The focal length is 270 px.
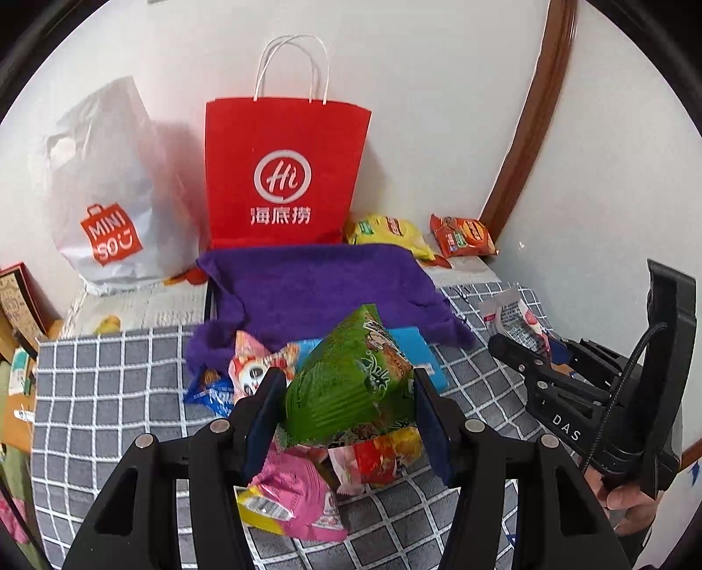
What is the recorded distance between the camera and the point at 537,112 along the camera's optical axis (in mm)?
450

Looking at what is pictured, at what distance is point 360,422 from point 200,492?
0.058 metres

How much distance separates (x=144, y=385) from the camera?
0.739 ft

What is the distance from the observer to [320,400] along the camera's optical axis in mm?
86

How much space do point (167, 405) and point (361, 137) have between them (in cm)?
42.3

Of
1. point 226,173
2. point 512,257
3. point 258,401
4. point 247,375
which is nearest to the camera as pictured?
point 258,401

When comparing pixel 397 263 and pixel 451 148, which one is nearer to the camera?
pixel 397 263

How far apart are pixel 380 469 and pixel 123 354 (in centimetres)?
32.4

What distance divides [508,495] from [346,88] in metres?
0.640

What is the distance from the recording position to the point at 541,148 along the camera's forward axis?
504mm

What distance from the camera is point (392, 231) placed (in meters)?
0.539

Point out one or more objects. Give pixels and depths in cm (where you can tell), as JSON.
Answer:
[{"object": "rumpled purple fleece cloth", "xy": [325, 285], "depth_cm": 42.3}, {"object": "white plastic shopping bag", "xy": [110, 193]}, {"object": "grey-and-white checked cloth", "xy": [110, 386]}, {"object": "pink foil packet", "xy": [294, 492], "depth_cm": 15.2}, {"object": "green crinkly plastic snack packet", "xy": [351, 377], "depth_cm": 8.6}, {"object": "flat blue packet", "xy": [413, 347], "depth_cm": 28.5}]

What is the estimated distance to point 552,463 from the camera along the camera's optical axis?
0.148 feet

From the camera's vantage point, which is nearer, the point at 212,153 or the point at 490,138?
the point at 212,153

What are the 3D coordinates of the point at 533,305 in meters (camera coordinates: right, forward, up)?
(0.429, 0.529, -0.041)

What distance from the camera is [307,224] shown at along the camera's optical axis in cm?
42.8

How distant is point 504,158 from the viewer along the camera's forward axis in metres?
0.582

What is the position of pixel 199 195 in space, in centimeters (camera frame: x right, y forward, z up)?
(-26.8, 40.9, 16.5)
